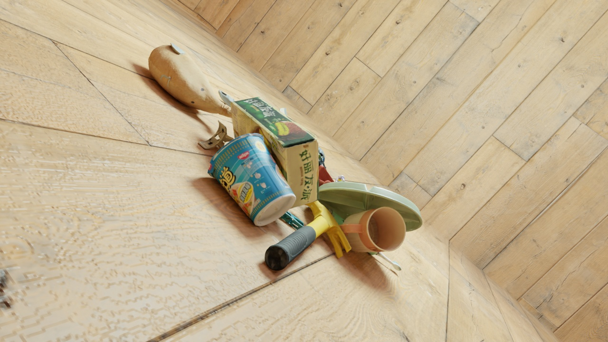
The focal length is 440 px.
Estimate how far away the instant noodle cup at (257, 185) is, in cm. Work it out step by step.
Edge pixels: (224, 145), (286, 213)
True size parallel to the image plane ≈ 13.4 cm
Apparent size = √((286 − 224)² + (213 − 145)²) = 92 px
Depth = focal length × true size / apparent size = 440 × 13.4 / 92 = 64.1 cm
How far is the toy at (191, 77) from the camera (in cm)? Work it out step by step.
Edge pixels: (159, 46), (230, 117)
True size parallel to the image plane ≈ 20.6 cm
Apparent size = √((230 − 159)² + (117 − 46)²) = 100 px
Depth = focal length × true size / apparent size = 440 × 20.6 / 100 = 90.6 cm
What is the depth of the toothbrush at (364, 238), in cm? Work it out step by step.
Edge pixels: (335, 220), (403, 220)
True size parallel to the image plane ≈ 14.8 cm
Apparent size = 403 − 335 = 68 px
Depth = focal length × true size / apparent size = 440 × 14.8 / 68 = 95.8 cm
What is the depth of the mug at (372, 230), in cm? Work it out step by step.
Edge pixels: (340, 226), (405, 226)
True size parallel to the image plane ≈ 12.6 cm
Apparent size = 405 − 340 = 65 px
Depth = focal length × true size / apparent size = 440 × 12.6 / 65 = 85.3 cm
